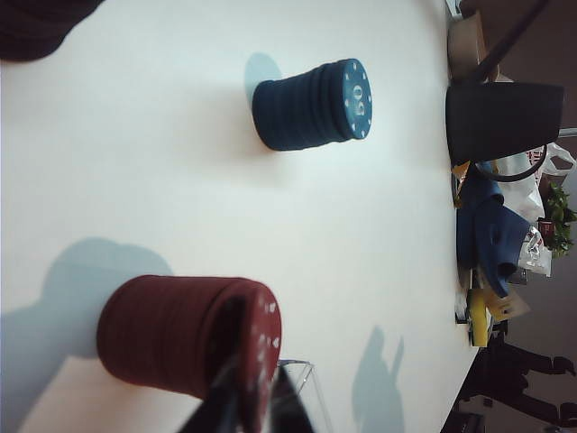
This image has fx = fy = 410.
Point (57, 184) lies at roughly 0.128 metres from the camera.
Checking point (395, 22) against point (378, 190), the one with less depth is point (378, 190).
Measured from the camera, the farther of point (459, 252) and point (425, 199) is point (459, 252).
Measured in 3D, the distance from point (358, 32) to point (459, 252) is 0.553 metres.
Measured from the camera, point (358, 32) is 0.356 metres away.
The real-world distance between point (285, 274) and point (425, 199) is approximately 0.382 metres.
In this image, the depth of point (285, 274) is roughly 0.244 metres.
